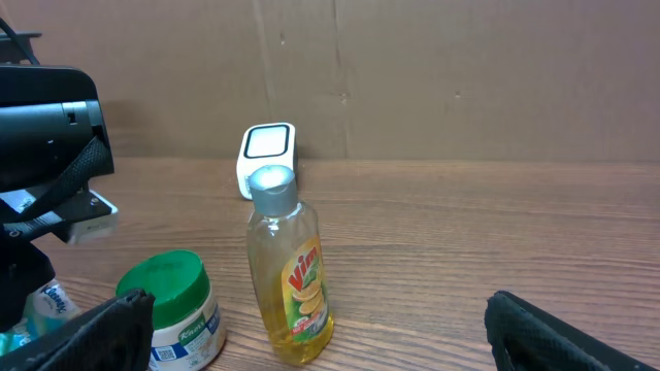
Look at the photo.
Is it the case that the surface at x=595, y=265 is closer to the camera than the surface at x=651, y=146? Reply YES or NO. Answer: YES
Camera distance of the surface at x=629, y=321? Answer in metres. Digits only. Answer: 0.276
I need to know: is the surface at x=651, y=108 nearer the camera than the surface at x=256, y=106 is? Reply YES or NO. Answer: YES
